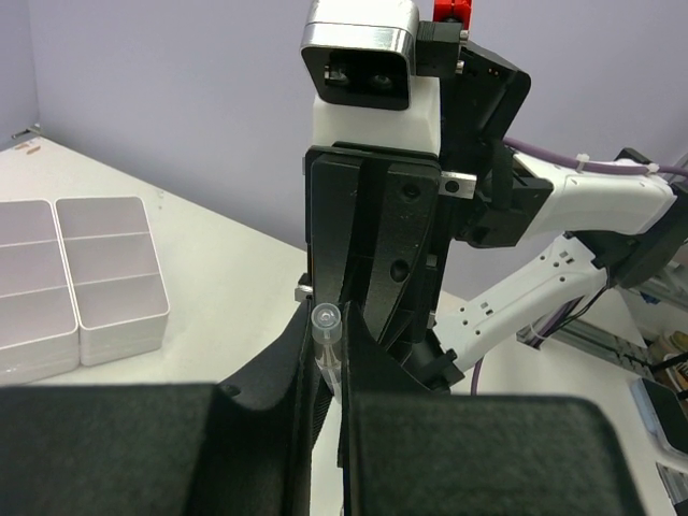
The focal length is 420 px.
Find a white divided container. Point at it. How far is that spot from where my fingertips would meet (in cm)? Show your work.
Where the fingertips would meet: pixel (327, 330), depth ≈ 14.8 cm
White divided container: pixel (123, 306), depth ≈ 51.1 cm
Ahead = object depth - fingertip depth = 51.1 - 14.8 = 36.3 cm
Right of the fingertips ≈ -27.2 cm
Down from the fingertips ≈ 3.2 cm
Straight-line distance = sqrt(ahead^2 + right^2 + down^2) = sqrt(36.3^2 + (-27.2)^2 + 3.2^2) = 45.5 cm
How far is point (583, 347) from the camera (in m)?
0.873
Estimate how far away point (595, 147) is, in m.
0.626
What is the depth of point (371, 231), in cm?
18.3
